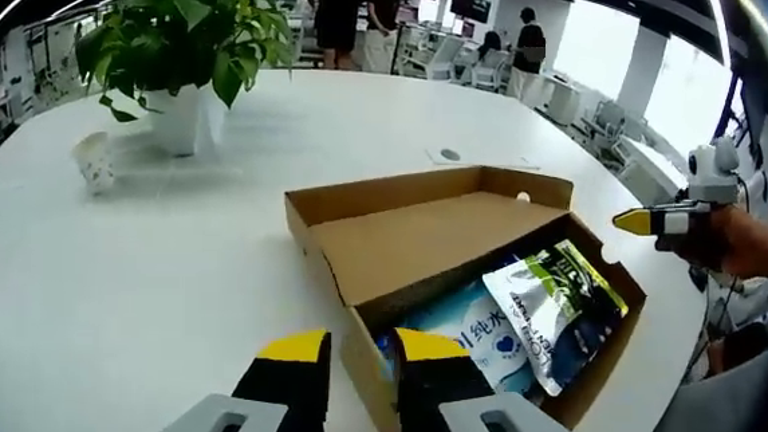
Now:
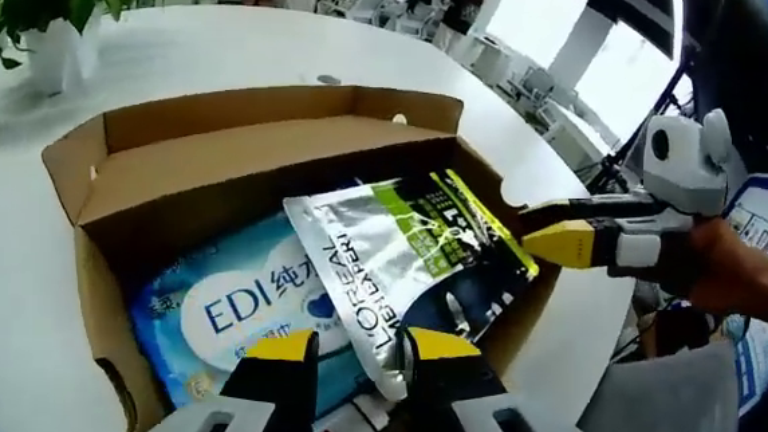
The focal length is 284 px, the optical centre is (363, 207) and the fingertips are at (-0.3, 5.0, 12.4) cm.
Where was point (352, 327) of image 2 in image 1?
[530, 354]
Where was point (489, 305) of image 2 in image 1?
[598, 336]
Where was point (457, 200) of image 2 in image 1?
[575, 264]
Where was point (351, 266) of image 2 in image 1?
[523, 317]
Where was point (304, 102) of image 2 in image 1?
[447, 184]
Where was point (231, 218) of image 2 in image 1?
[439, 290]
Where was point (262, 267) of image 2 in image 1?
[462, 323]
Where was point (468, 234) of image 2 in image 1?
[583, 288]
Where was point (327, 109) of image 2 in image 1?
[463, 187]
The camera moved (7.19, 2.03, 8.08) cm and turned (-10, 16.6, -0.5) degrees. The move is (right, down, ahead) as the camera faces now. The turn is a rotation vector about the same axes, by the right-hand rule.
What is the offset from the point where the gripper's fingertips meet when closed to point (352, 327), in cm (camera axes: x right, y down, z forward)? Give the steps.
Match in image 1: (530, 354)
Lens distortion: too large to triangulate
Depth by eye ≈ 12.4 cm
Right of the camera ≈ -0.5 cm
Down from the camera ≈ 5.6 cm
From the fingertips = (right, down, depth) - fingertips = (-0.5, 5.6, 12.4) - (-0.3, 5.0, 12.4) = (-0.2, 0.6, 0.0) cm
Is that point where the fingertips would close? yes
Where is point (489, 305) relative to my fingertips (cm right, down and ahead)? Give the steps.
Match in image 1: (598, 336)
Lens distortion: too large to triangulate
Depth by eye ≈ 16.2 cm
Right of the camera ≈ 8.1 cm
Down from the camera ≈ 6.3 cm
From the fingertips = (right, down, depth) - fingertips = (8.1, 6.3, 16.2) - (-0.3, 5.0, 12.4) = (8.4, 1.3, 3.8) cm
Is that point where the fingertips would close? no
